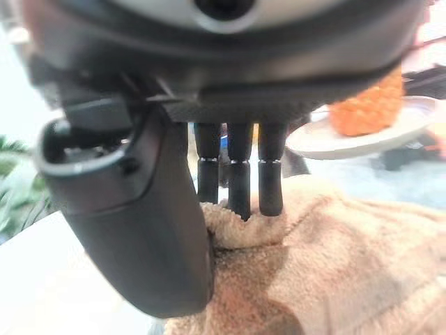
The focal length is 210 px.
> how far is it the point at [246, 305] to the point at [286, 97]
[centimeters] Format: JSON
{"result_cm": 8.3}
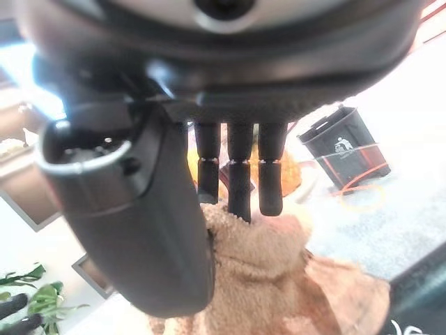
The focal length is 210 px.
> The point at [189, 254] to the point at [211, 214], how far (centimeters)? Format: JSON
{"result_cm": 3.2}
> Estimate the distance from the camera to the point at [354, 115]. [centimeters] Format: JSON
{"result_cm": 71.7}
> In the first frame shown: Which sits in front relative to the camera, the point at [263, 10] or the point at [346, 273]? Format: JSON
{"result": "point at [263, 10]"}
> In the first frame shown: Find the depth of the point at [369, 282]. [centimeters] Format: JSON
{"result_cm": 9.1}
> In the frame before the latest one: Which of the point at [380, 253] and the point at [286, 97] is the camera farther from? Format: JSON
{"result": "point at [380, 253]"}
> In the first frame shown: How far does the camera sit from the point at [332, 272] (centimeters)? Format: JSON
{"result_cm": 9.4}
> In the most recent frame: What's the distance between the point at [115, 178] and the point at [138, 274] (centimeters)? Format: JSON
{"result_cm": 3.2}
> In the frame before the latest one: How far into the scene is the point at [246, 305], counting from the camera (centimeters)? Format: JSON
{"result_cm": 8.9}
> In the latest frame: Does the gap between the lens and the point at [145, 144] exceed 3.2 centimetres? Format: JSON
{"result": true}
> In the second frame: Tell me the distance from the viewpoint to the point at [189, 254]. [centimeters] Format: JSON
{"result_cm": 6.7}
